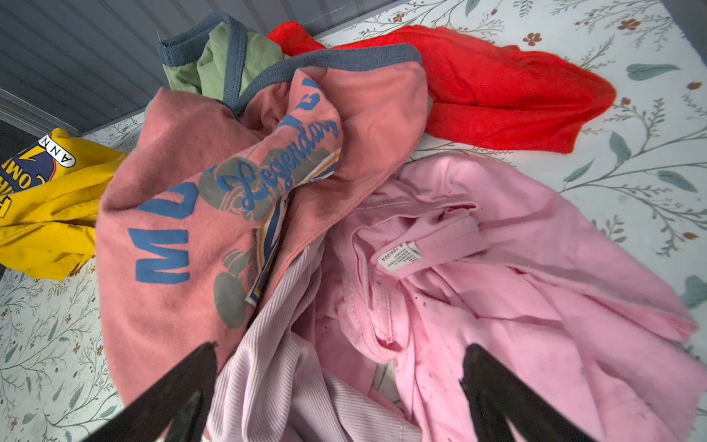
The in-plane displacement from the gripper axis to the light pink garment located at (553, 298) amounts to 0.148 meters right and 0.037 meters down.
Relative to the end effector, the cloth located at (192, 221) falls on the left.
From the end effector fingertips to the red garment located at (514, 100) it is 0.249 meters.
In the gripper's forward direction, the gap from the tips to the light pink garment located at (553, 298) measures 0.065 meters.
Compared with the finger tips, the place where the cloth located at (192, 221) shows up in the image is higher.
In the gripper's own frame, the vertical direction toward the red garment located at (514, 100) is up.
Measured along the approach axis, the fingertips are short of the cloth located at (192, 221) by 0.051 meters.
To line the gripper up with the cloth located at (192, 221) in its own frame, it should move 0.074 meters left and 0.027 meters up.
